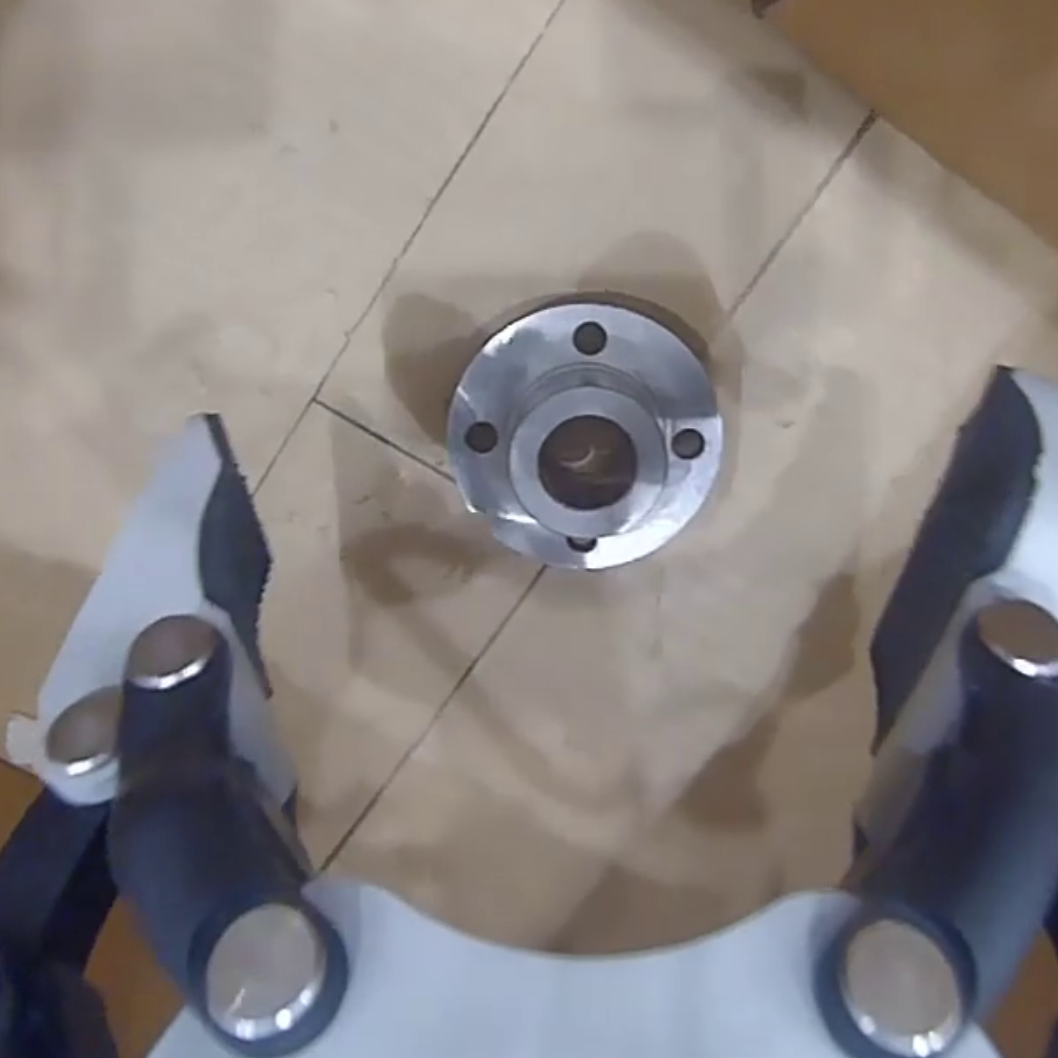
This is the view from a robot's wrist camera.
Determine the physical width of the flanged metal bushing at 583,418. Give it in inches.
2.1

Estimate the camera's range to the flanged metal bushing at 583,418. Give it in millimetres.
158

